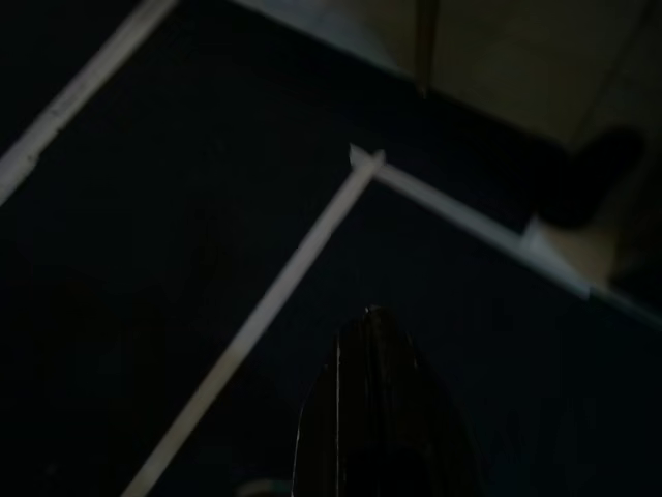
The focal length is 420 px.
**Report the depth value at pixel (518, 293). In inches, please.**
23.5 inches

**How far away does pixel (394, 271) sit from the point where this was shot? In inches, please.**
24.5 inches

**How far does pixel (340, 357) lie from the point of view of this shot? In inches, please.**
3.5 inches

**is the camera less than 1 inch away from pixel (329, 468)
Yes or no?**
no

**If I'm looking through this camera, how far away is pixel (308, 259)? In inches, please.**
25.0 inches

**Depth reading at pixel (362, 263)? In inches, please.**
24.5 inches

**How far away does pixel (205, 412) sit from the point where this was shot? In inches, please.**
23.1 inches

